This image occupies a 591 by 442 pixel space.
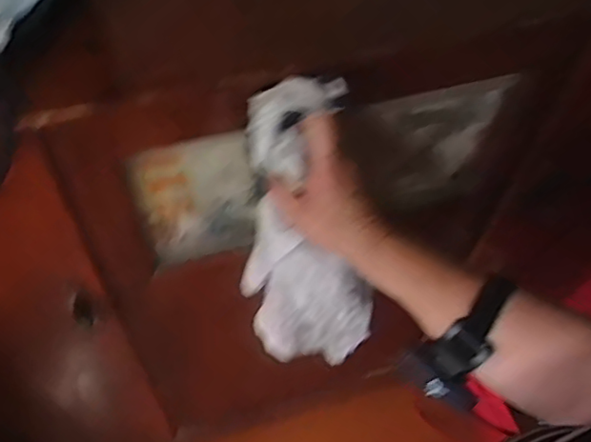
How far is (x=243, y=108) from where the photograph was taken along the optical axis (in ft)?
1.80

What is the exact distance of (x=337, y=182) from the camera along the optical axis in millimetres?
517

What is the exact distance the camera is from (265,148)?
0.53 m

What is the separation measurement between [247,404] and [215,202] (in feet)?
2.93

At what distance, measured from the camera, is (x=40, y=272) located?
0.64 m

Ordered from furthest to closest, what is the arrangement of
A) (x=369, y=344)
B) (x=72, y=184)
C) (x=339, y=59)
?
1. (x=369, y=344)
2. (x=339, y=59)
3. (x=72, y=184)

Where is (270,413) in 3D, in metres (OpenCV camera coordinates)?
(-0.059, 0.455, 1.479)

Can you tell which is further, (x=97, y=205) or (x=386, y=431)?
(x=386, y=431)

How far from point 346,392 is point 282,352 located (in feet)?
2.81

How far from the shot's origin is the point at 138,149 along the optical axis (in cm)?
55.7

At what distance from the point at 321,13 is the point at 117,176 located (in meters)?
0.43

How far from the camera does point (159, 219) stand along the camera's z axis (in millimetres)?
700

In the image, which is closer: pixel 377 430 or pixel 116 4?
pixel 116 4

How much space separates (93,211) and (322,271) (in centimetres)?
23.5

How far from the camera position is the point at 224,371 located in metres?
1.43

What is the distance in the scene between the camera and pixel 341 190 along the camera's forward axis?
518 mm

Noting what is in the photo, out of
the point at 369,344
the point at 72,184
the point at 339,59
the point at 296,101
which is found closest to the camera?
the point at 296,101

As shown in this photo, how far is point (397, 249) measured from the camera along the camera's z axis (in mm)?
514

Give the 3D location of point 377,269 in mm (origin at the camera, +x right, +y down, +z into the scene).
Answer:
(67, 40, 518)

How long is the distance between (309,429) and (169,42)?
951 millimetres

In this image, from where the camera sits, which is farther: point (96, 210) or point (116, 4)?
point (116, 4)

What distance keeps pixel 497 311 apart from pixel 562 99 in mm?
892

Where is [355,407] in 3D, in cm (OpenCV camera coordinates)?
(14.1, 44.2, 149.0)
